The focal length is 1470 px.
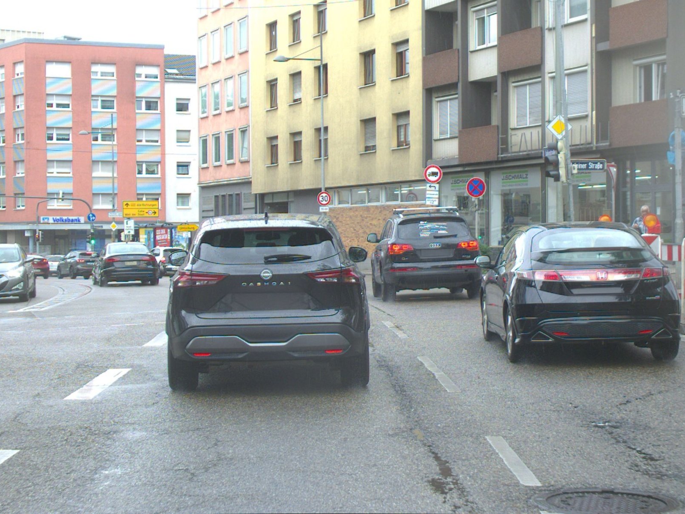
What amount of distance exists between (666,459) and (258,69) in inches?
2670

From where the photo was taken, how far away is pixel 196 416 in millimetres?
11957

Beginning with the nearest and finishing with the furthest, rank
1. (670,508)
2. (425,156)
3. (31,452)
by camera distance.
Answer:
(670,508) → (31,452) → (425,156)

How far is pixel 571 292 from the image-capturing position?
14.5m

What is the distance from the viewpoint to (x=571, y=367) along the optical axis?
14.9m

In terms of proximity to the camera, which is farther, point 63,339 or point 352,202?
point 352,202

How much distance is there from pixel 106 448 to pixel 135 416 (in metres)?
1.59

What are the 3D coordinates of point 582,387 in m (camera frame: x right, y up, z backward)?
(2.32, -1.25, -14.24)

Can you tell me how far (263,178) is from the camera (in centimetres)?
7501

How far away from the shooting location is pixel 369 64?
202ft

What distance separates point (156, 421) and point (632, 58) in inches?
1358

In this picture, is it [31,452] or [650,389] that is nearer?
[31,452]

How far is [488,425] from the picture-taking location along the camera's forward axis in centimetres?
1113

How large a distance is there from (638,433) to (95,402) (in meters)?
4.81

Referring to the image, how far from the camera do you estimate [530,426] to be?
11.1 m

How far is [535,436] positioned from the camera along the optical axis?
35.0ft

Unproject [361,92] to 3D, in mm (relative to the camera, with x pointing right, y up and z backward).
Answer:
(794, 6939, -62273)

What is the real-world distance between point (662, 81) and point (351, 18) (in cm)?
2178

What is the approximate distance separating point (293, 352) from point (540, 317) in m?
3.26

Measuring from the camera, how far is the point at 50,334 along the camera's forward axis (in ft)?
72.2

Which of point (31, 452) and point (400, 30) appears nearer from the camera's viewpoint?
point (31, 452)

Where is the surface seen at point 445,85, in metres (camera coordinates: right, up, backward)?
(3.79, 6.30, -54.19)

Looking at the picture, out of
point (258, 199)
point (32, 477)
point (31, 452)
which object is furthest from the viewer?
point (258, 199)
